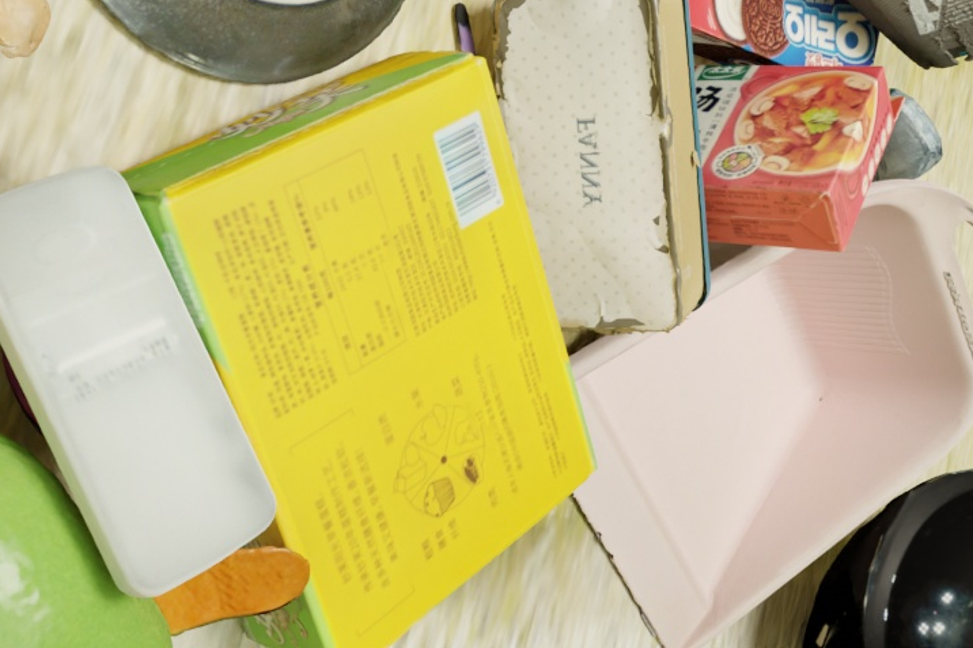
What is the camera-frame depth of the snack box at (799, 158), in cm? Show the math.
Edges: (696, 108), (902, 108)
Physical span across the view ~ 11.0 cm
Span in the image = 902 - 696 = 206 px
Focal length ~ 1250 px
Depth = focal length * physical span / span in the image = 1250 * 11.0 / 206 = 66.7 cm
